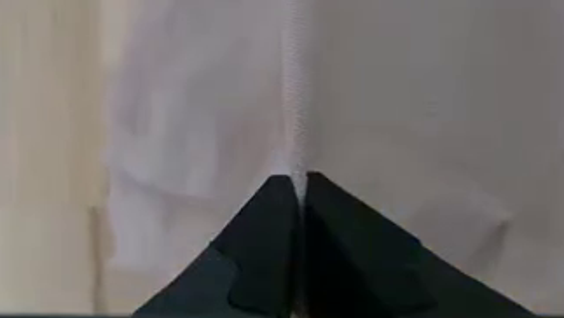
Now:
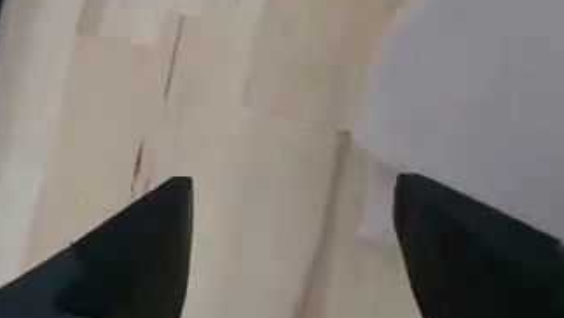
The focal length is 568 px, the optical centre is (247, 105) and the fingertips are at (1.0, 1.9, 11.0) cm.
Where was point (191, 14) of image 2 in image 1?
out of view
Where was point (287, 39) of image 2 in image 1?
[23, 132]
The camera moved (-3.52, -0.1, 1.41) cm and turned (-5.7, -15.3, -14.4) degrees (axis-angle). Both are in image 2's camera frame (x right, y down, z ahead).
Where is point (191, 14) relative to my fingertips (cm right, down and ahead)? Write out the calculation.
Same point in image 1: out of view, so can't triangulate
Depth by eye ≈ 21.6 cm
Right of the camera = (x - centre x) * depth / focal length = (191 - 247) * 21.6 / 568 = -2.1 cm
Down from the camera = (y - centre y) * depth / focal length = (14 - 105) * 21.6 / 568 = -3.5 cm
From the fingertips = (right, down, depth) - fingertips = (-2.1, -3.5, 21.6) - (1.0, 1.9, 11.0) = (-3.1, -5.4, 10.6) cm
Would closing now pinch that exact spot? no
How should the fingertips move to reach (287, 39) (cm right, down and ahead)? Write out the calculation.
Same point in image 1: (23, 132)
Lens distortion: small
Corrected for the turn = (23, 132) rotated by (5.7, 15.3, 14.4) degrees = (190, 41)
Shift in x = 190 - 287 = -97 px
Pixels from centre = 190 - 247 = -57 px
Depth = (focal length * move right - pixels from centre * move ahead) / shift = (568 * (-3.52) - (-57) * 1.41) / (-97) = (-1999.36 - (-80.37)) / (-97) = -1918.99 / (-97) = 19.8 cm
Right of the camera = (x - centre x) * depth / focal length = (287 - 247) * 19.8 / 568 = 1.4 cm
Down from the camera = (y - centre y) * depth / focal length = (39 - 105) * 19.8 / 568 = -2.3 cm
From the fingertips = (right, down, depth) - fingertips = (1.4, -2.3, 19.8) - (1.0, 1.9, 11.0) = (0.4, -4.2, 8.8) cm
Would closing now pinch that exact spot? no
